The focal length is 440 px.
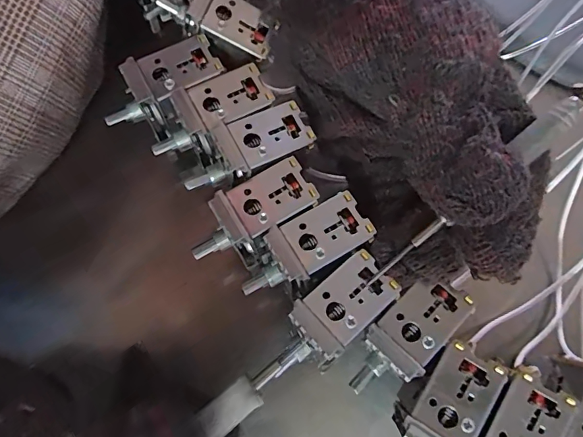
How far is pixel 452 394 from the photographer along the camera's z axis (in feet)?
0.504

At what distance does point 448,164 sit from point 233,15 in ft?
0.379

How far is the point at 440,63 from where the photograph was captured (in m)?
0.142

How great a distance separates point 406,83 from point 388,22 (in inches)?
0.85

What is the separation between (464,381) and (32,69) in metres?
0.200

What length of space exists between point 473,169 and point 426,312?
0.056m

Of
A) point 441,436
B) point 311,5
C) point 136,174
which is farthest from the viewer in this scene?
point 136,174

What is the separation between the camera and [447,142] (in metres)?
0.145

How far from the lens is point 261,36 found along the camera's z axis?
0.646ft

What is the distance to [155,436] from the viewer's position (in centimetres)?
12.4

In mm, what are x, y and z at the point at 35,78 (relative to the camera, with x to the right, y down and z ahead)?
(-102, -56, 177)

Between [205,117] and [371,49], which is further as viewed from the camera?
[205,117]

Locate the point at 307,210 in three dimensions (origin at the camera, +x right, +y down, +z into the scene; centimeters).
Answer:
(0.6, -0.3, 17.2)

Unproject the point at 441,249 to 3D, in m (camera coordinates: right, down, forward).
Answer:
(0.052, 0.011, 0.155)

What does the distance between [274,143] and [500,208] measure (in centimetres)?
8.6

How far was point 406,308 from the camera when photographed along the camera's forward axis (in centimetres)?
16.3

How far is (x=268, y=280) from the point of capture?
17.6cm

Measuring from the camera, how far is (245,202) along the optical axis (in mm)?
171

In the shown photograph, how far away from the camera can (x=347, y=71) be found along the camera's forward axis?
0.540 feet

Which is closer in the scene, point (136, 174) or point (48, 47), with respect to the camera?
point (48, 47)

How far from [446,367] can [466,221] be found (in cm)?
5.4

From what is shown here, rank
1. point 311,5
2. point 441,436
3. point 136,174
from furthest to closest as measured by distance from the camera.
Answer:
point 136,174, point 311,5, point 441,436
